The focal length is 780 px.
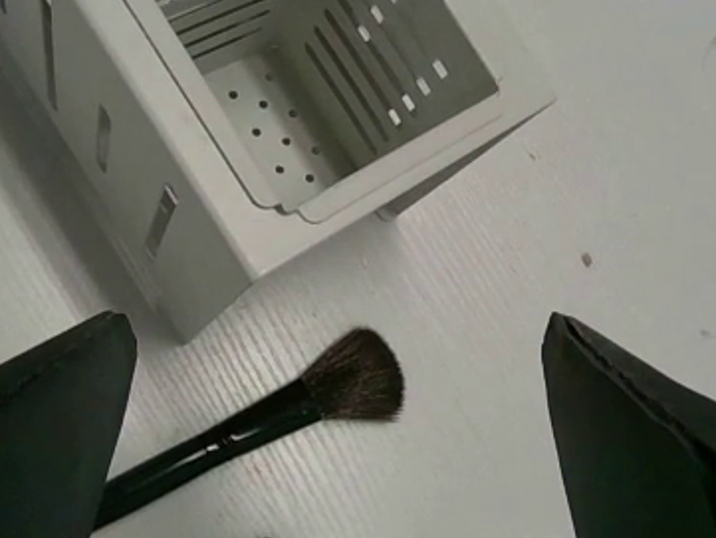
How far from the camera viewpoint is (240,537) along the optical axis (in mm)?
294

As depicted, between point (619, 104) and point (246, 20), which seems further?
point (619, 104)

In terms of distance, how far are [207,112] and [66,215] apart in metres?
0.136

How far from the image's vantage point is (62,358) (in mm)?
120

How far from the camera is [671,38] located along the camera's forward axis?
41.6 centimetres

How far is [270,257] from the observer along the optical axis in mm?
185

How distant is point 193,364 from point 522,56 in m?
0.168

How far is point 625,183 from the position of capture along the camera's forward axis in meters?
0.386

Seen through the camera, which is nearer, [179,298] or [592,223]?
[179,298]

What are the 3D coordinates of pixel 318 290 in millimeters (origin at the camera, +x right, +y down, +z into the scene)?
(-16, 9, 324)

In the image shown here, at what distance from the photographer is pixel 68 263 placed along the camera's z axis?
29.5 centimetres

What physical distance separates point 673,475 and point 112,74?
0.156 meters

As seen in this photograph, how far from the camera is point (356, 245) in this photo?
33.3 centimetres

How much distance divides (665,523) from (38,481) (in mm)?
84

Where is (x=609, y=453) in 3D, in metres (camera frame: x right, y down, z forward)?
(0.036, 0.026, 0.111)

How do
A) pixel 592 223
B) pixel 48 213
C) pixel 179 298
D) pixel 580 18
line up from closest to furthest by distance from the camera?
pixel 179 298 → pixel 48 213 → pixel 592 223 → pixel 580 18

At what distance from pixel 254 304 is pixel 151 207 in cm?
9.6

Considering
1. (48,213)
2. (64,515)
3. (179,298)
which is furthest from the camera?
(48,213)

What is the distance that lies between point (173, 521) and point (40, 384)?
195 millimetres

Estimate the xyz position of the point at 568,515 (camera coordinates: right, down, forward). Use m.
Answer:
(0.092, 0.107, 0.339)

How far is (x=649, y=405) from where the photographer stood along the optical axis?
99mm

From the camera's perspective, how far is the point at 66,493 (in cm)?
12.1

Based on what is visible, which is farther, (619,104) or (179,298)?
(619,104)
